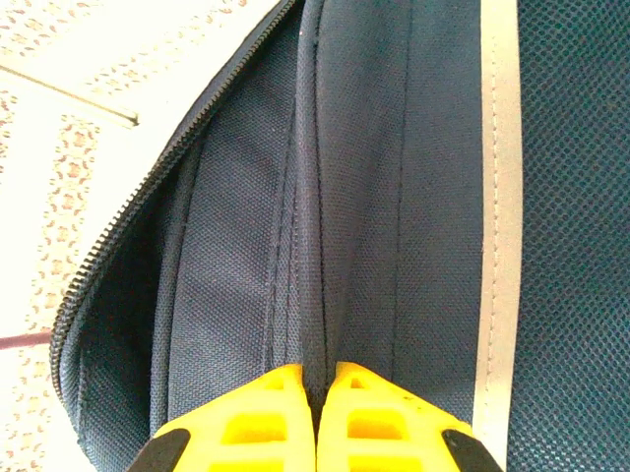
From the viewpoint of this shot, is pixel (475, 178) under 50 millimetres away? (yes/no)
No.
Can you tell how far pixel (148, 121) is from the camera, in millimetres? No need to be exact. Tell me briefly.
About 695 millimetres.
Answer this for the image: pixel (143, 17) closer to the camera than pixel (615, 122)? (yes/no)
No.
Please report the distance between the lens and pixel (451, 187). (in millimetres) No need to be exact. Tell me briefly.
About 113 millimetres.
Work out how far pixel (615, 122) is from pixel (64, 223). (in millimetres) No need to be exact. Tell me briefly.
791 millimetres
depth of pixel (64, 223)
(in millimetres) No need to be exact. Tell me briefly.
Maybe 690 millimetres.
